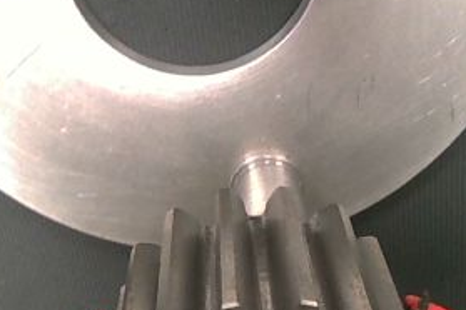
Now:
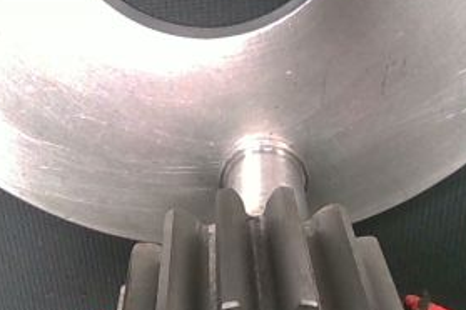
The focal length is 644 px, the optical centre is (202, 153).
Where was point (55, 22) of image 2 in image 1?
[81, 74]
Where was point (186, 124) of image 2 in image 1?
[197, 147]
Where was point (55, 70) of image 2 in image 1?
[84, 114]
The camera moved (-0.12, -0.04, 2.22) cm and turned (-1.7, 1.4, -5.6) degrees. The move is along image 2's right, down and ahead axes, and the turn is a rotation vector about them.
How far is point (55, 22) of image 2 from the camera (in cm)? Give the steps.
Same point in image 1: (81, 74)
Lens distortion: small
Corrected for the turn = (81, 74) rotated by (1.7, -1.4, 5.6) degrees = (73, 42)
Disparity in y = 42 - 22 = 20 px
Pixels from centre = 42 - 153 = -111 px
Depth = (focal length * move down - pixels from centre * move ahead) / disparity = (644 * (-0.04) - (-111) * 2.22) / 20 = (-25.76 - (-246.42)) / 20 = 220.66 / 20 = 11.0 cm
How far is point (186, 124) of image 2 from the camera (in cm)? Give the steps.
Same point in image 1: (197, 147)
Lens distortion: small
Corrected for the turn = (197, 147) rotated by (1.7, -1.4, 5.6) degrees = (183, 127)
Disparity in x = 183 - 186 = -3 px, too small to triangulate
Depth ≈ 11.8 cm
